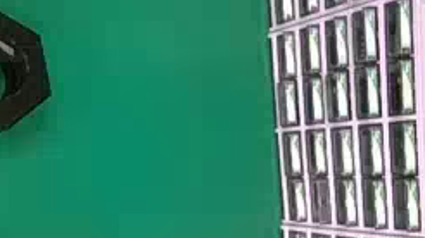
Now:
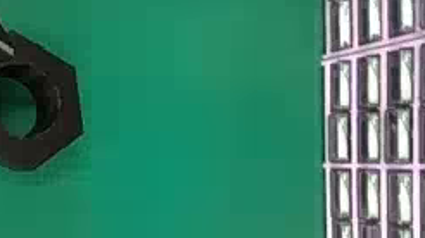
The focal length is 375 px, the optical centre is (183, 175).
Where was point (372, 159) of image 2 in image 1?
[317, 120]
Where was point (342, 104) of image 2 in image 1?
[289, 72]
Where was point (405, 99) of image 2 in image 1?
[341, 63]
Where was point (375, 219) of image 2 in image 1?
[323, 174]
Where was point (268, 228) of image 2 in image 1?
[228, 188]
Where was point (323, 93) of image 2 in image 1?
[272, 64]
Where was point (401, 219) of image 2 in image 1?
[345, 171]
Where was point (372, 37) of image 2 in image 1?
[311, 9]
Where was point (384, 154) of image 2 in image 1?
[327, 114]
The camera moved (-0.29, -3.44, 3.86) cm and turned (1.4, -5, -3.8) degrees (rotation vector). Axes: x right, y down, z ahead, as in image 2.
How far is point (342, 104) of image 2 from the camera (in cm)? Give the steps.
Same point in image 1: (289, 72)
Lens distortion: small
Corrected for the turn = (289, 72) rotated by (-1.4, 5, 3.8) degrees = (331, 87)
Parallax in y = 87 - 104 = -17 px
Pixels from centre = 87 - 175 = -88 px
Depth = (focal length · move down - pixels from centre · move ahead) / parallax = (375 · (-3.44) - (-88) · 3.86) / (-17) = (-1290 - (-339.68)) / (-17) = -950.32 / (-17) = 55.9 cm
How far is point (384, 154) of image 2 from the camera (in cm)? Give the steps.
Same point in image 1: (327, 114)
Lens distortion: small
Corrected for the turn = (327, 114) rotated by (-1.4, 5, 3.8) degrees = (369, 132)
Parallax in y = 132 - 154 = -22 px
Pixels from centre = 132 - 175 = -43 px
Depth = (focal length · move down - pixels from centre · move ahead) / parallax = (375 · (-3.44) - (-43) · 3.86) / (-22) = (-1290 - (-165.98)) / (-22) = -1124.02 / (-22) = 51.1 cm
